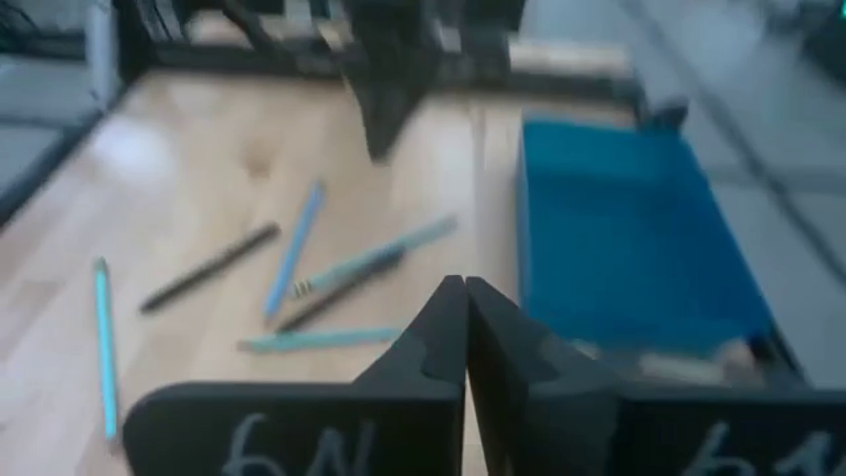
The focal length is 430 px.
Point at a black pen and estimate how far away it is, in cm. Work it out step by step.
Location: (389, 259)
Opposite edges: (276, 332), (404, 251)
Apparent size = sqrt((404 - 276)^2 + (332 - 251)^2) = 151 px
Real size ≈ 14.0 cm
Depth = focal length * real size / apparent size = 430 * 14.0 / 151 = 39.9 cm
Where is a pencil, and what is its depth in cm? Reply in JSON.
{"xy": [266, 233], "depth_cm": 42.8}
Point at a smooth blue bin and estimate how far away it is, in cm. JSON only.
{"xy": [636, 277], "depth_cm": 42.0}
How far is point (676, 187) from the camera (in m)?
0.47
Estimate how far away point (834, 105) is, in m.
2.33
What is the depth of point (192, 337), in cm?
35.3
